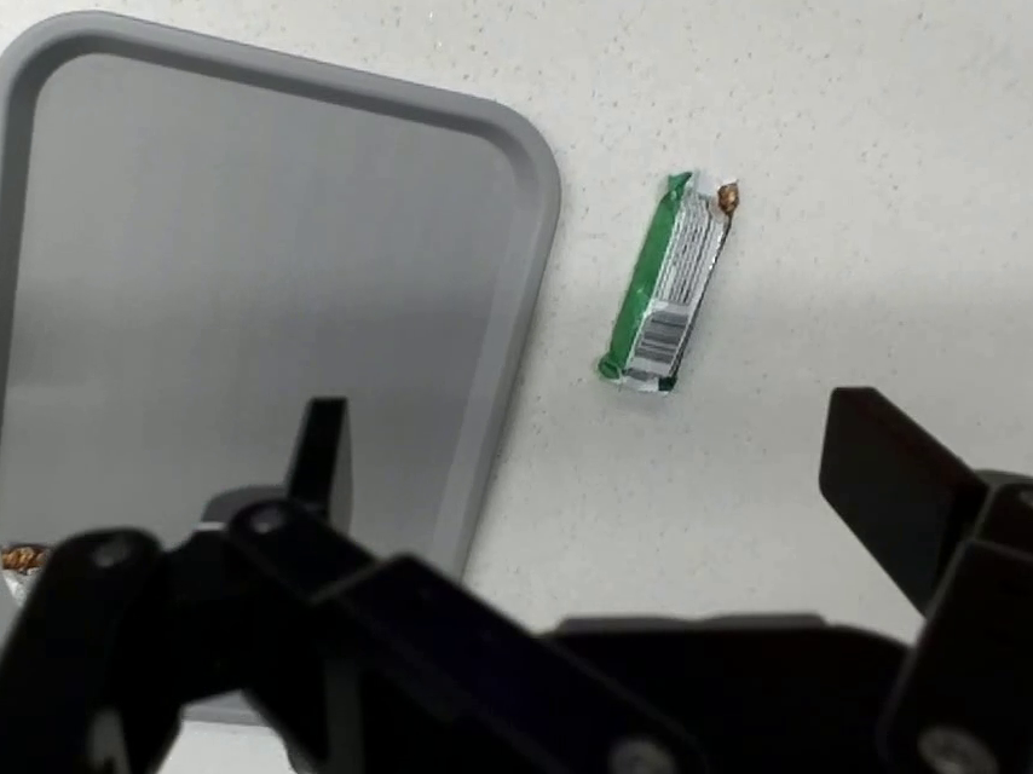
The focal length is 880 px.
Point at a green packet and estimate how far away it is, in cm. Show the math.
Location: (690, 221)
Endpoints: (631, 387), (705, 178)
Span in pixels = √((705 - 631)² + (387 - 178)²) = 222 px
True span ≈ 13.1 cm
Distance = focal length · true span / span in pixels = 880 · 13.1 / 222 = 51.9 cm
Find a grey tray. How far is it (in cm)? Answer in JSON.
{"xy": [265, 225], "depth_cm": 49.2}
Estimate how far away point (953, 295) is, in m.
0.56
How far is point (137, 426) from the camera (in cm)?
51.7
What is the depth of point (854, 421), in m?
0.15
